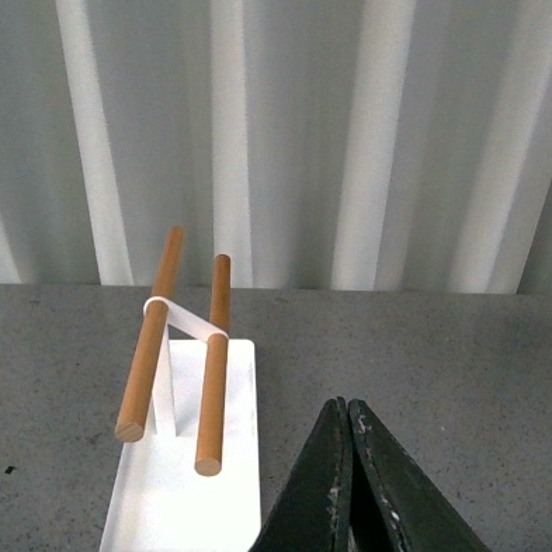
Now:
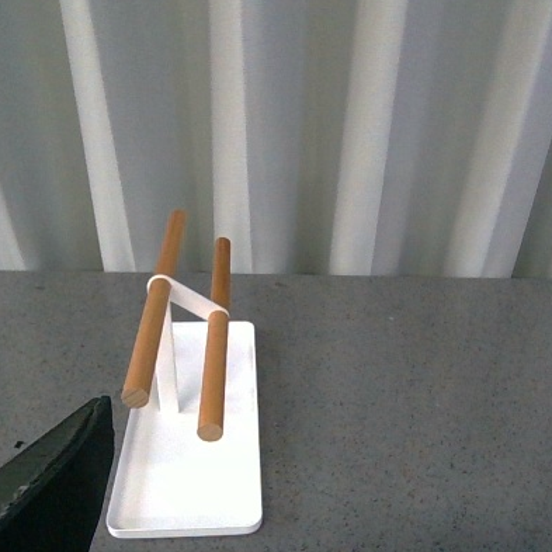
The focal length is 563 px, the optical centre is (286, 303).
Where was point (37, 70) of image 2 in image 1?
[33, 80]
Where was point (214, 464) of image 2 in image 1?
[212, 493]
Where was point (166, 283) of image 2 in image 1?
[163, 305]
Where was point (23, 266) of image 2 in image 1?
[18, 278]
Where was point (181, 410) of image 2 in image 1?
[179, 434]
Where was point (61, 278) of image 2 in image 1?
[56, 292]
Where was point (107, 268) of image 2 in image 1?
[104, 282]
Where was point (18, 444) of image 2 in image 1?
[9, 469]
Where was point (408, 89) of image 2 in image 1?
[413, 102]
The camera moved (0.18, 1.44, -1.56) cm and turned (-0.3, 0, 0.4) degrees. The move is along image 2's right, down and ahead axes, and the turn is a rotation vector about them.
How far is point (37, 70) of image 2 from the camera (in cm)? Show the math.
In image 1: (33, 80)
Lens distortion: small
Corrected for the turn = (33, 80) rotated by (0.3, 0, -0.4) degrees = (31, 78)
Parallax in y = 78 - 70 = 8 px, too small to triangulate
Depth ≈ 59.0 cm
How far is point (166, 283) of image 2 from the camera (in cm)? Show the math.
In image 1: (163, 305)
Lens distortion: small
Corrected for the turn = (163, 305) rotated by (0.3, 0, -0.4) degrees = (163, 303)
Parallax in y = 303 - 283 = 20 px
Pixels from centre = 303 - 303 = 0 px
Depth = (focal length * move down - pixels from centre * move ahead) / parallax = (563 * 1.44 - 0 * (-1.56)) / 20 = (810.72 - 0) / 20 = 810.72 / 20 = 40.5 cm
